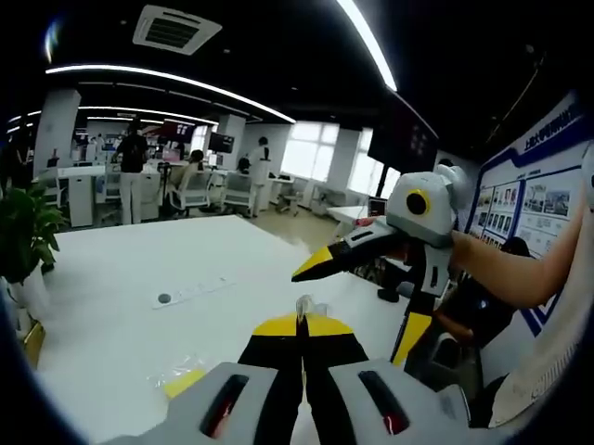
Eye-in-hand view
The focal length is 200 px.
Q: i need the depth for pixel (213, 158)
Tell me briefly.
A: Close to 3.41 meters.
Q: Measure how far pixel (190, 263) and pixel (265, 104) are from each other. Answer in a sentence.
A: My estimate is 4.96 meters.
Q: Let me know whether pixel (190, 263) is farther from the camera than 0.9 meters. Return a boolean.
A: False
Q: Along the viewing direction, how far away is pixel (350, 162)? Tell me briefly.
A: Around 4.94 meters.
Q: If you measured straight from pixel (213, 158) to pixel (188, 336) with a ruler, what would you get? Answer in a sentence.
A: I get 3.71 meters.
